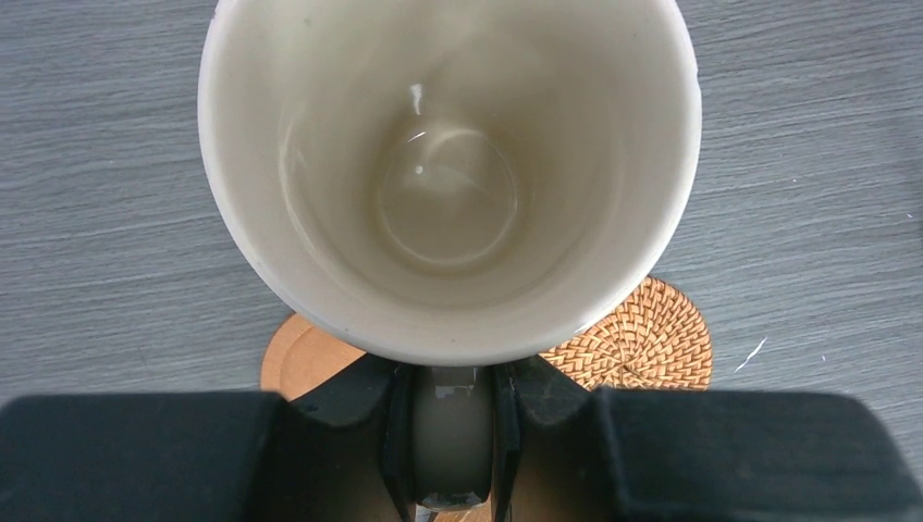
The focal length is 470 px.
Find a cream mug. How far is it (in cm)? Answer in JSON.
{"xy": [489, 173], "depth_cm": 17.4}
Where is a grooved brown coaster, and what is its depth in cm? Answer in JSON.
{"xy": [645, 347], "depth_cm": 24.2}
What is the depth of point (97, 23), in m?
0.213
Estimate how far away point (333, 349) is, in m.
0.230
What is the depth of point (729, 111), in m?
0.238
